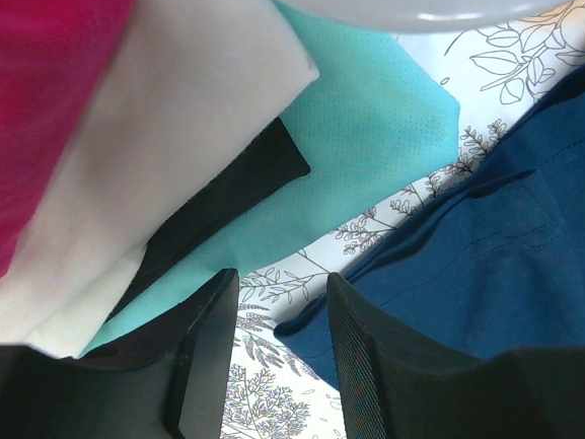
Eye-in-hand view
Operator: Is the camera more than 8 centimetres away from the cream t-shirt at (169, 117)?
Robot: yes
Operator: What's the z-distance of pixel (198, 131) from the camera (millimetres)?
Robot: 109 millimetres
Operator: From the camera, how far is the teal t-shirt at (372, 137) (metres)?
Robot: 0.132 metres
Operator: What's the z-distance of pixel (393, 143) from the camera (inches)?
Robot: 5.1 inches
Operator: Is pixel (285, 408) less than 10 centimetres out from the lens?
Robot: no
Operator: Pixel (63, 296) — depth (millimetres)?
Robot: 141 millimetres
